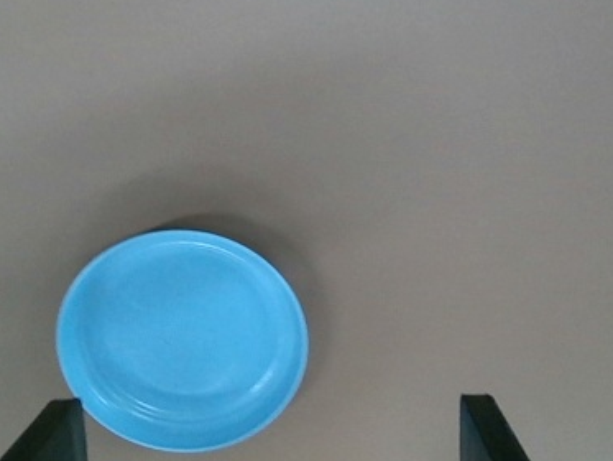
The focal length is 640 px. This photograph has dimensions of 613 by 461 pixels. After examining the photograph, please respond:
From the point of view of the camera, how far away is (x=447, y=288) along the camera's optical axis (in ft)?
1.756

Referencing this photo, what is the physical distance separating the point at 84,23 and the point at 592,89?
1.272 feet

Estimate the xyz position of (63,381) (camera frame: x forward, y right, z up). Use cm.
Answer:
(55.5, -20.7, -12.7)

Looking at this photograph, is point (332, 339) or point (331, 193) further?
point (332, 339)

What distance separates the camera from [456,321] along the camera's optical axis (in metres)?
0.546

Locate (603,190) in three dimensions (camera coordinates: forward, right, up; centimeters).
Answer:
(50.9, 24.1, 3.3)

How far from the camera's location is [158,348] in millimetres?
542

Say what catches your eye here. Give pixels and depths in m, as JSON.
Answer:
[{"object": "blue plate", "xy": [183, 341], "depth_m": 0.541}]

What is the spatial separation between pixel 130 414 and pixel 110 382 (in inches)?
1.26

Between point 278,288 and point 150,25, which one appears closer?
point 150,25

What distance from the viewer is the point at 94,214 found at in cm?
50.5

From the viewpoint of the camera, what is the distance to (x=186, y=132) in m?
0.485

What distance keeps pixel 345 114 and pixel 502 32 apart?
0.434 ft

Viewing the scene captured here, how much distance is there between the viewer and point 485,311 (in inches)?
21.40

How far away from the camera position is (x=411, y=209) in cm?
51.1

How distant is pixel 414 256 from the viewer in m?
0.525

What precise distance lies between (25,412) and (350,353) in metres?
0.286
